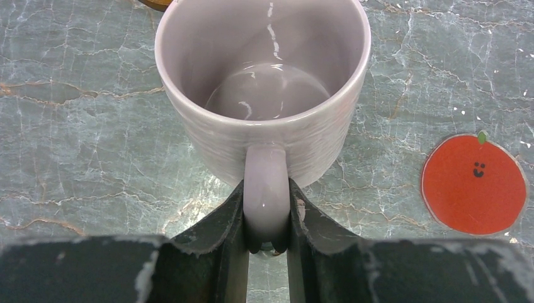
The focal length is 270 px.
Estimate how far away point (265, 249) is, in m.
0.106
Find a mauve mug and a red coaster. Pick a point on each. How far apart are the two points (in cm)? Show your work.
Mauve mug: at (264, 142), depth ~ 11.6 cm
Red coaster: at (473, 184), depth ~ 21.8 cm
Offset in the image plane ~ 16.9 cm
Depth offset = 21.8 - 11.6 = 10.2 cm
Total distance = sqrt(offset in the image plane**2 + depth offset**2) = sqrt(16.9**2 + 10.2**2) = 19.7 cm
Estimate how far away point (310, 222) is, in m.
0.089
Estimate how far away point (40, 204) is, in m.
0.205
